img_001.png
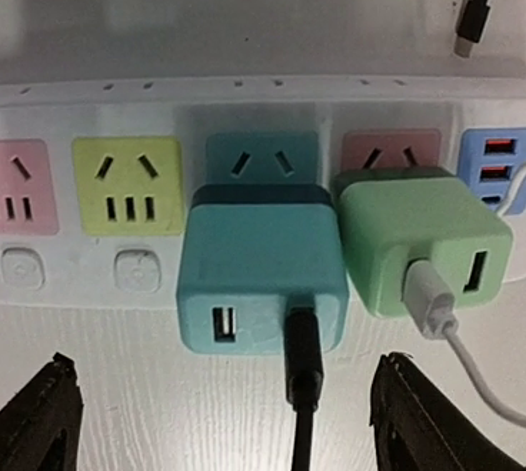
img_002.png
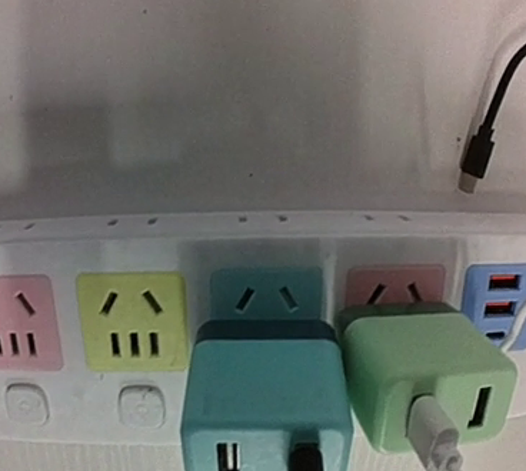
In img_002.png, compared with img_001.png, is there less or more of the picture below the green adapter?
less
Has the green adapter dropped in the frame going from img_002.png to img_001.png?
no
